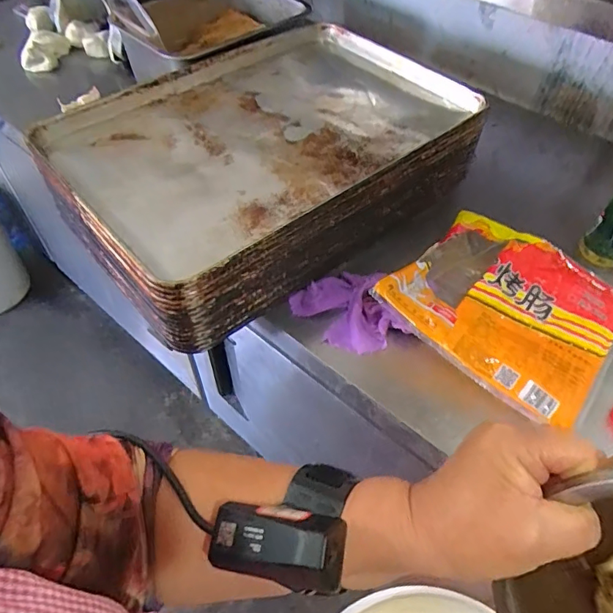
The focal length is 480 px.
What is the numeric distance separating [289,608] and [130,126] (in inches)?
42.64

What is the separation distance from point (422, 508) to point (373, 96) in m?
0.779

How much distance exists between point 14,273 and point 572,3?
5.275 ft

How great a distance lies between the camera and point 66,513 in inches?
9.44

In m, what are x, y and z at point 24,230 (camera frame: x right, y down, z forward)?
(-0.933, -0.252, 1.575)

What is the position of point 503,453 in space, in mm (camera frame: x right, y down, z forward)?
(99, 74, 239)

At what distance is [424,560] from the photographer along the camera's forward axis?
0.254 metres

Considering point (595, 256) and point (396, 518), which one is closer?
point (396, 518)

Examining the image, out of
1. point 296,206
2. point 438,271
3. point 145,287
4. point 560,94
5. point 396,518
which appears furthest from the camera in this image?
point 560,94

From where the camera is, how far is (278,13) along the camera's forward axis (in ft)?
3.629

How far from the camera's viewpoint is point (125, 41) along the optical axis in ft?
3.015

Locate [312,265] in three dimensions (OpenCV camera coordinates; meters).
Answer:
(0.008, -0.058, 0.679)

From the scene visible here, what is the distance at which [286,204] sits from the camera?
0.642m

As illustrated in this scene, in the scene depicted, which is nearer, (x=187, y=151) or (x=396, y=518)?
(x=396, y=518)

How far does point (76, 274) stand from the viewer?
146.5cm

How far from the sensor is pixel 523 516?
8.95 inches

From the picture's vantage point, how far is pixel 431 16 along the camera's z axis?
1125 mm

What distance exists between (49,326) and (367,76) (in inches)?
52.13

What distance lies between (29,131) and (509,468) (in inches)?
28.42

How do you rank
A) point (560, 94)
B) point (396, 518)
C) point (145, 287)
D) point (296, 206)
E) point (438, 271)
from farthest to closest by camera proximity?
1. point (560, 94)
2. point (438, 271)
3. point (296, 206)
4. point (145, 287)
5. point (396, 518)

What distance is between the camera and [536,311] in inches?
25.49

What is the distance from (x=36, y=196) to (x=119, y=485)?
1130 millimetres

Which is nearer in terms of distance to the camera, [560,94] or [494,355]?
[494,355]
